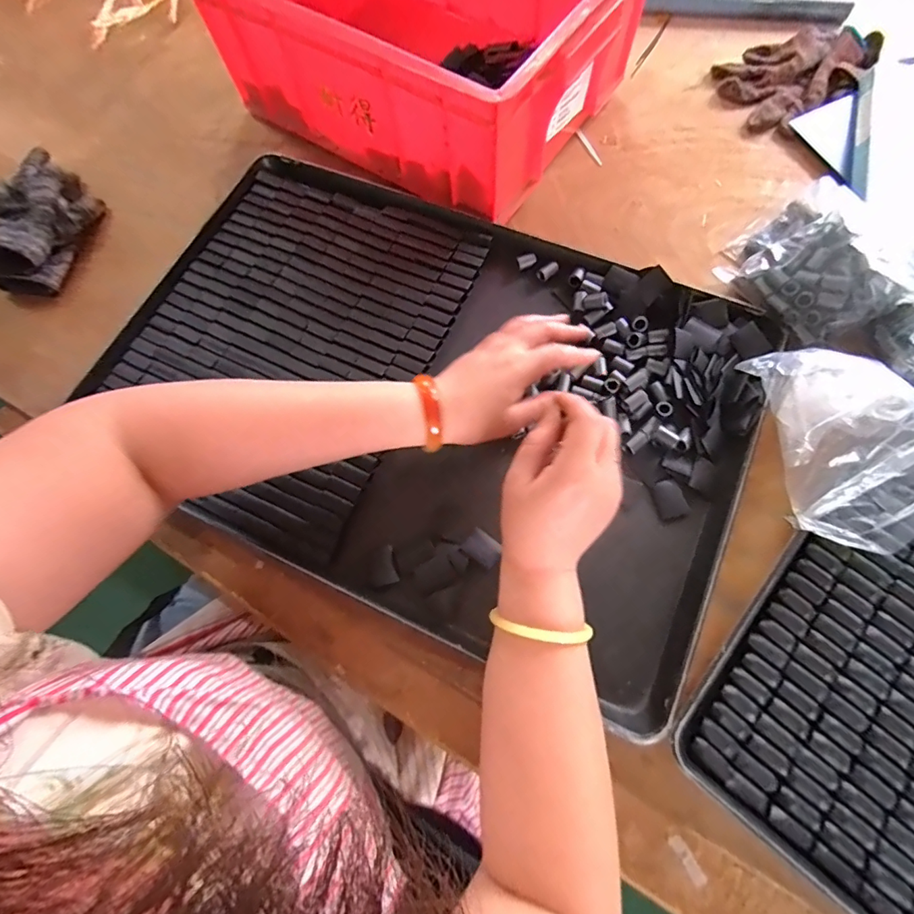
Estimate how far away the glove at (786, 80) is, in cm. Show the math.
Endpoints: (735, 104), (881, 33)
Actual span ≈ 19.5 cm
Span in pixels = √((881 - 735)² + (104 - 33)²) = 162 px
Focal length ≈ 480 px
Depth = focal length · actual span / span in pixels = 480 · 19.5 / 162 = 57.8 cm
